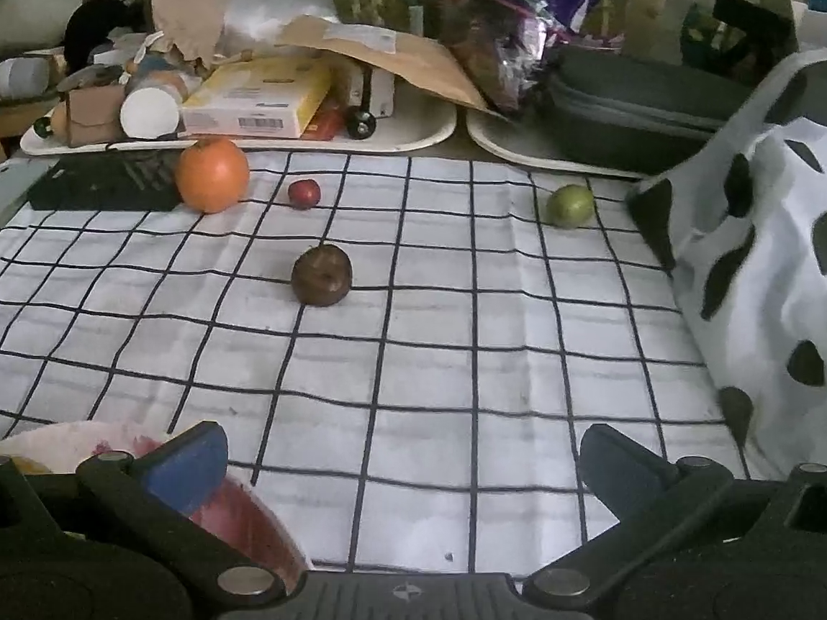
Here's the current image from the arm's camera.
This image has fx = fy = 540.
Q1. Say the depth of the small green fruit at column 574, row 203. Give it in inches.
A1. approximately 13.2 inches

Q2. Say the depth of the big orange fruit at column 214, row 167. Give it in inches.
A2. approximately 12.9 inches

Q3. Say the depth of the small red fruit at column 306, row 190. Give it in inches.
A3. approximately 13.8 inches

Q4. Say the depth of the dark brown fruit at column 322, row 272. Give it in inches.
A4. approximately 11.2 inches

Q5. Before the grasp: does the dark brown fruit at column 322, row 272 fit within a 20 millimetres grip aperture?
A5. nope

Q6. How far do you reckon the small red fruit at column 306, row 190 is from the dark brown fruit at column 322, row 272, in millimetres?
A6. approximately 90 millimetres

